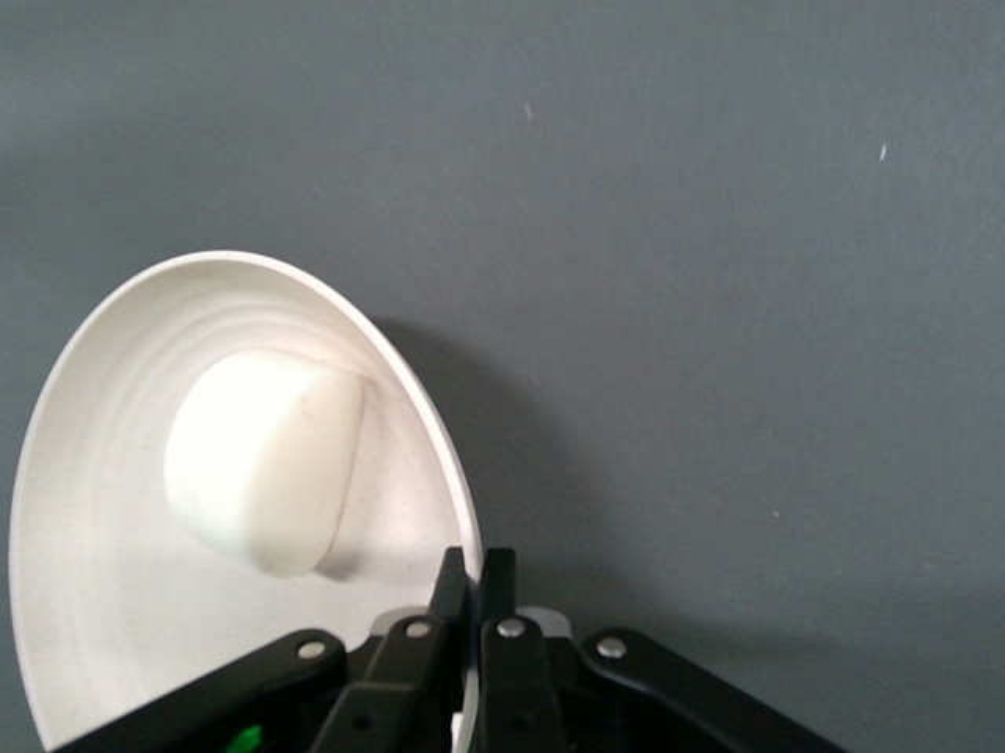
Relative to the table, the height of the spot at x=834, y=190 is 0 in.
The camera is 8 in above the table.
